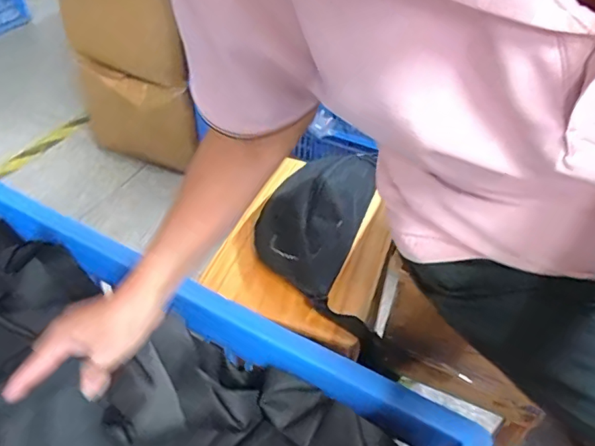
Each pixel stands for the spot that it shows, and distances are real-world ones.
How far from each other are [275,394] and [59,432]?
0.694ft

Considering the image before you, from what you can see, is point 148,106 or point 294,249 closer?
point 294,249

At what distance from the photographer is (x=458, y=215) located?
39.7 centimetres

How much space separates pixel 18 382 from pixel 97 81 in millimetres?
1132

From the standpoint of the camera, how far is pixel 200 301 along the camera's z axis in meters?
0.558

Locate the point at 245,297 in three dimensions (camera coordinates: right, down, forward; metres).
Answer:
(-0.068, 0.098, 0.660)

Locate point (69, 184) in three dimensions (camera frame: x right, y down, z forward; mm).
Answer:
(-632, -107, 1417)

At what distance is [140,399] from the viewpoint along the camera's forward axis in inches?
19.06

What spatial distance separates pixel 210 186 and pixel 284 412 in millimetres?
243

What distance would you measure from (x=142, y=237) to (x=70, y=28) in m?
0.525

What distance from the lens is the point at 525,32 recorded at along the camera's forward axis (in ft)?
0.678

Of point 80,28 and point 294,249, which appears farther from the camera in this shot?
point 80,28

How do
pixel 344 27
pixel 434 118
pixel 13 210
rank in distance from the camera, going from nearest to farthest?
pixel 344 27 < pixel 434 118 < pixel 13 210

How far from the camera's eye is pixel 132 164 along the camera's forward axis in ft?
4.803

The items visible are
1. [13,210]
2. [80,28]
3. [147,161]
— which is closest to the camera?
[13,210]

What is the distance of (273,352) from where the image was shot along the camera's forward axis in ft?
1.810

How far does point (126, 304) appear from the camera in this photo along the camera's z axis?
45.8cm

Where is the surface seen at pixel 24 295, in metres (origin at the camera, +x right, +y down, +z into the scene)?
(-0.329, 0.088, 0.618)

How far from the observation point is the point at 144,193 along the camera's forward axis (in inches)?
53.30

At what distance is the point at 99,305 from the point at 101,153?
1.158 metres

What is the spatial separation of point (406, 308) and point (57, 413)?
1.245 ft

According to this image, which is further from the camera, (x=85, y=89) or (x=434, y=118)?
(x=85, y=89)

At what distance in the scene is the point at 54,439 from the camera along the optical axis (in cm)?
49.2
